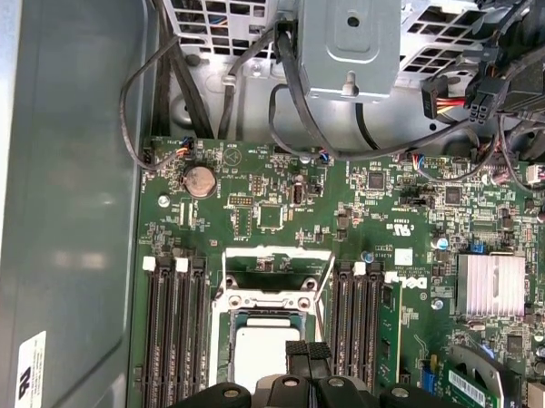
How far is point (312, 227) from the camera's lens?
0.251 meters

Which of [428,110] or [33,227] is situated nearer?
[33,227]

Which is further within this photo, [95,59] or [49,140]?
[95,59]

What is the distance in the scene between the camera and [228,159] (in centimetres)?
24.8

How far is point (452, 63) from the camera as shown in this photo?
247 mm

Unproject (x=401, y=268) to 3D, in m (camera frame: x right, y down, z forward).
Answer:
(0.092, 0.046, 0.254)

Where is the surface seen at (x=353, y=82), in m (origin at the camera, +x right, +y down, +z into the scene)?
(0.040, -0.059, 0.174)

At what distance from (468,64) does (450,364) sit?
200 millimetres

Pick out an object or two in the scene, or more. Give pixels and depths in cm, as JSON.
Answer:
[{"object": "finned heatsink", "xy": [490, 283], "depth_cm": 24.6}, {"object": "green motherboard", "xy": [288, 189], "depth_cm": 25.0}, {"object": "case wall", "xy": [69, 208], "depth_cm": 15.2}, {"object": "cpu cover", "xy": [277, 265], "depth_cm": 24.8}]

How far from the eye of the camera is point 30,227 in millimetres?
125

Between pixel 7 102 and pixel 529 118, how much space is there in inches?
10.60

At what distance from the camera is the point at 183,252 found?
0.791 feet

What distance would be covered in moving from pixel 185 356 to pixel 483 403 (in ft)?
0.587

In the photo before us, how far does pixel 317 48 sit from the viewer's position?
17.1cm

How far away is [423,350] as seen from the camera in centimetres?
25.2

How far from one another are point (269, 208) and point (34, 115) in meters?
0.152

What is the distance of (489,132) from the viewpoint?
26.8 centimetres

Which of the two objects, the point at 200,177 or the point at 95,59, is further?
the point at 200,177
